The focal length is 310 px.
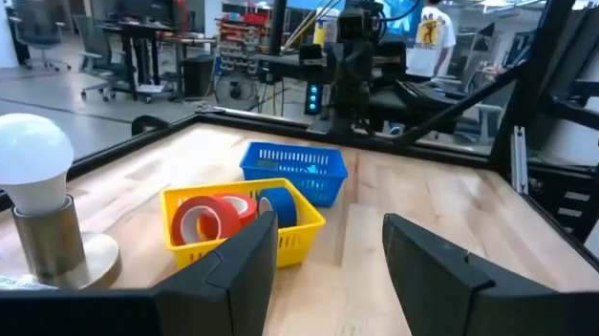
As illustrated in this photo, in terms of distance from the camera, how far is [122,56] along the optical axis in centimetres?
327.9

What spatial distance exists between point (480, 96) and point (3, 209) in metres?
0.808

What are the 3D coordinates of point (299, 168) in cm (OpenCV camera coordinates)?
(0.0, 0.1, 53.8)

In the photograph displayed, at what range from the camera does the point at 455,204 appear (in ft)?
1.671

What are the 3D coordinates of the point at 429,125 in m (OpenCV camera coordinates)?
(0.288, -0.094, 0.683)

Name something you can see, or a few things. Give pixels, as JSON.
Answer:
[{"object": "blue roll", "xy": [276, 204]}]

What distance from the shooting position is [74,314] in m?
0.036

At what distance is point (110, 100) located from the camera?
3.336 meters

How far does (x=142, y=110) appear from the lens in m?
3.150

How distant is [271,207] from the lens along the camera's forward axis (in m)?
0.341

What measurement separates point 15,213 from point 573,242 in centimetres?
64.6

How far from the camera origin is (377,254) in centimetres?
36.3

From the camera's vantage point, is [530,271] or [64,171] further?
[530,271]

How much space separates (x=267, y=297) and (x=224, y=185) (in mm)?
284

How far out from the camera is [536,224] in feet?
1.567

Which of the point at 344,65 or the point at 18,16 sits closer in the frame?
the point at 344,65

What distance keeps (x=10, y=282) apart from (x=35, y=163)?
4.18 inches

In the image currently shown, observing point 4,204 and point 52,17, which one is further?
point 52,17
